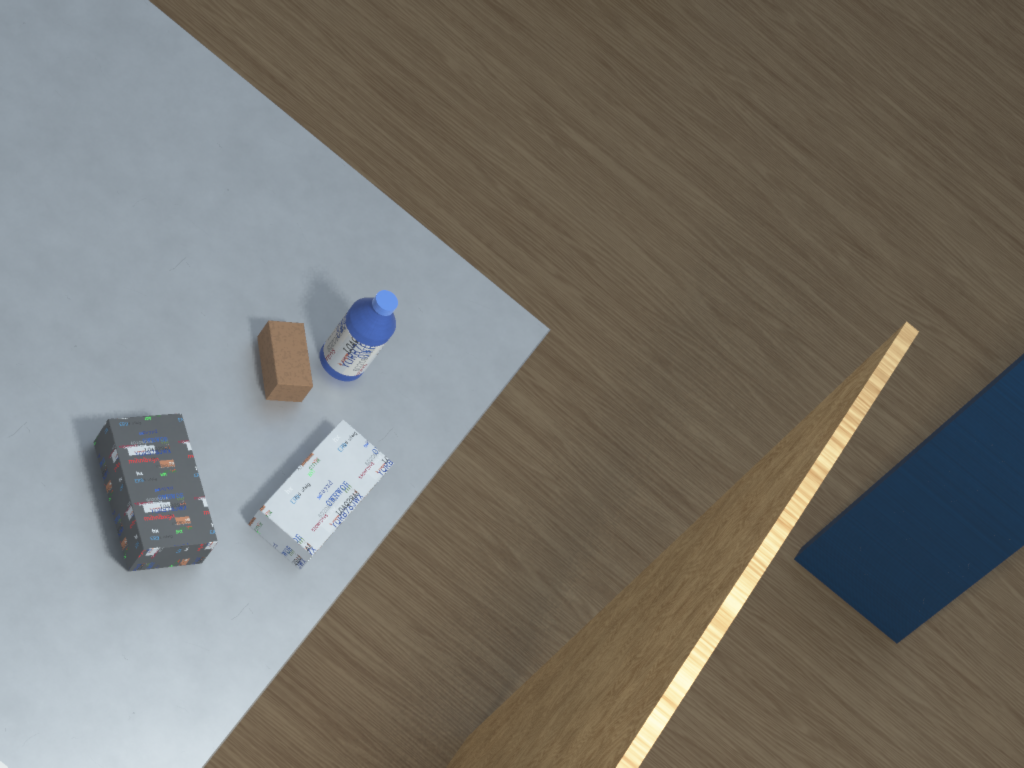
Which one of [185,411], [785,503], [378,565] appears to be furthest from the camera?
[378,565]

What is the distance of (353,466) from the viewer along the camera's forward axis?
11.024 feet

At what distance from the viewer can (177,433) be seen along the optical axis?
3251 mm

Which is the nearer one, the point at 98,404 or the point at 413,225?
the point at 98,404

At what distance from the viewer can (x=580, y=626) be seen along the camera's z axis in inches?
180.90

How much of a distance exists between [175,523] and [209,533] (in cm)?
4.3

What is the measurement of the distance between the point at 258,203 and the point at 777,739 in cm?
160.5

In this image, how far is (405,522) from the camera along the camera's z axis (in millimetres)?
4547

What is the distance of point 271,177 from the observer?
3586 mm

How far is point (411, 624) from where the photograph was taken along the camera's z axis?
445.2 cm

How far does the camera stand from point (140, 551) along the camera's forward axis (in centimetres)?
316.1

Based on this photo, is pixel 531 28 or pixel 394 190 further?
pixel 531 28

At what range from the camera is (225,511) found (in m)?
3.30

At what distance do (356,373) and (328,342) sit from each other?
0.178 feet

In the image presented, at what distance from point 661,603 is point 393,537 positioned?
3.703 ft

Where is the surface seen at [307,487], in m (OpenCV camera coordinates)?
(-0.253, 0.128, 3.316)

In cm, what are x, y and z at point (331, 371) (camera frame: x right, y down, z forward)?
(-23.3, -1.6, 346.1)
